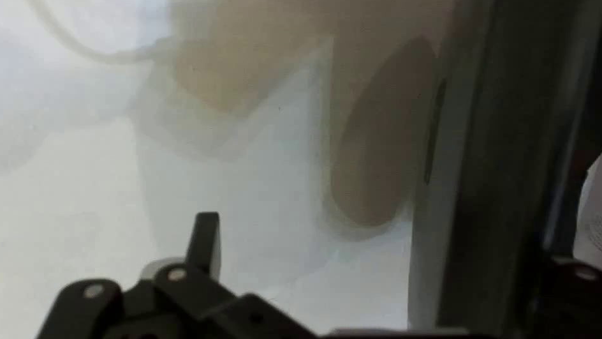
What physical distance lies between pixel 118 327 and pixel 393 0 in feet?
1.355

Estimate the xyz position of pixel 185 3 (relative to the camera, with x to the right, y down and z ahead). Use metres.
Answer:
(-0.077, -0.110, 0.309)

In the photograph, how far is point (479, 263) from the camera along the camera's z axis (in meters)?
0.126

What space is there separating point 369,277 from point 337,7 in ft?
1.067

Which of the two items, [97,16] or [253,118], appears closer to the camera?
[97,16]

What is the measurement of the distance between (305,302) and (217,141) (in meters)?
0.243

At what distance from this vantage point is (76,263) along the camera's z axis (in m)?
0.306

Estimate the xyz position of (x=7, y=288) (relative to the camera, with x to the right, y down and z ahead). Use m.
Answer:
(-0.186, 0.076, 0.281)

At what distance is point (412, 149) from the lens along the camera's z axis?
21.61 inches

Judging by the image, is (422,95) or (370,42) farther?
(422,95)

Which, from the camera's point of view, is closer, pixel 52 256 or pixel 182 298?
pixel 182 298

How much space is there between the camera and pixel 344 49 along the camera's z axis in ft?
1.390

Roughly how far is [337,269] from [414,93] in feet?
0.693

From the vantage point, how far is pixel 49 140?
0.271m

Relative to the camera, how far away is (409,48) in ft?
1.579

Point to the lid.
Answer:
(520, 148)

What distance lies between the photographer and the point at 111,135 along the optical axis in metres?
0.298

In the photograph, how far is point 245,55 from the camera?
35.4cm
